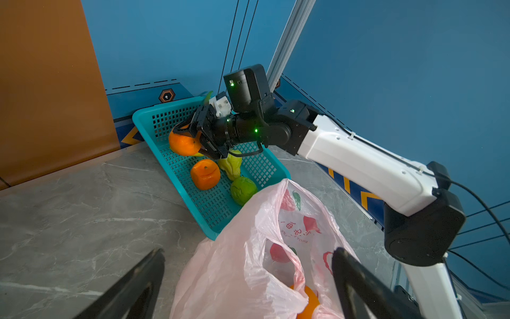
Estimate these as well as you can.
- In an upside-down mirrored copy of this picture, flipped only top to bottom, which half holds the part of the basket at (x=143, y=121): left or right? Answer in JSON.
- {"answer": "left"}
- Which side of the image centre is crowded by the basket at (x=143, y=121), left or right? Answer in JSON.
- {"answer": "left"}
